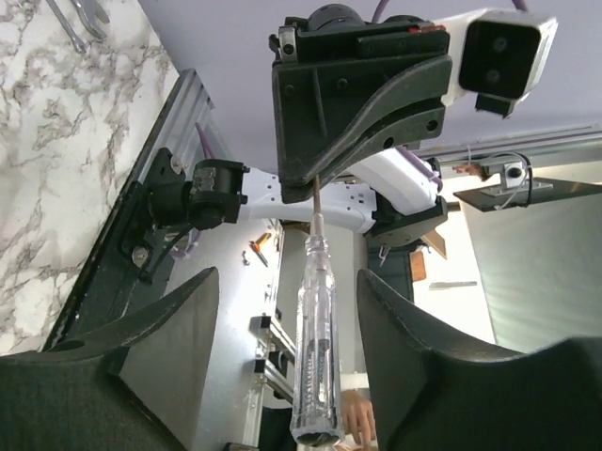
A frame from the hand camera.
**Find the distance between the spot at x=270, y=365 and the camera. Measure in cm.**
about 89.5cm

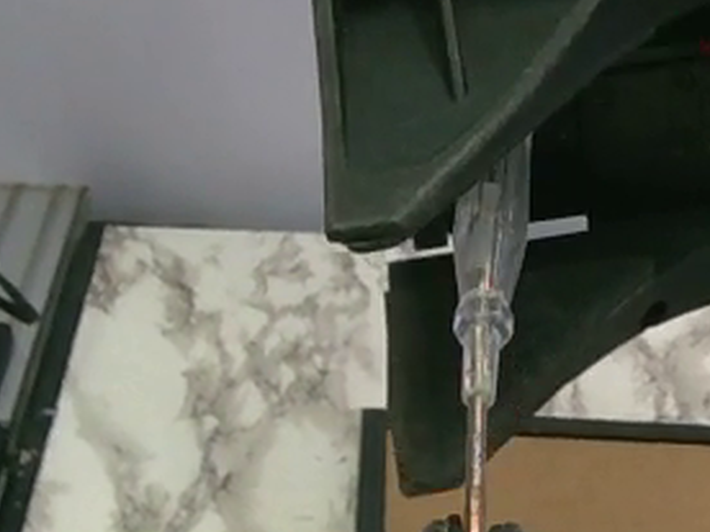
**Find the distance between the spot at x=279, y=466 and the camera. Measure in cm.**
about 59.2cm

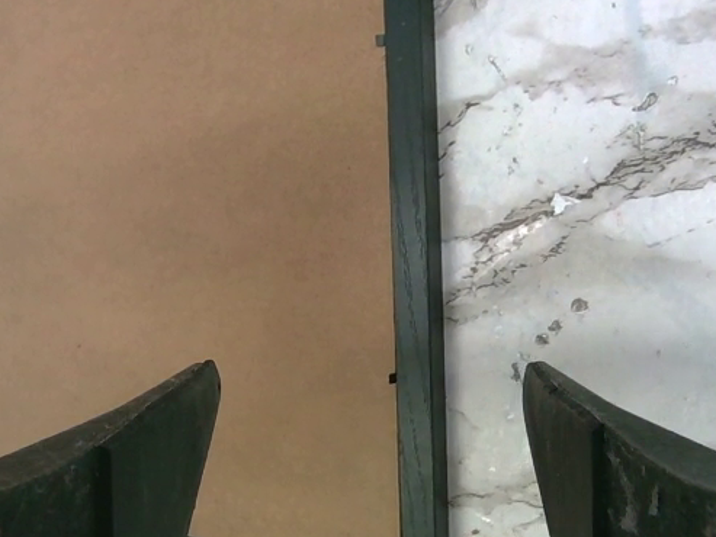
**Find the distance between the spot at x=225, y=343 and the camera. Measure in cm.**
about 27.1cm

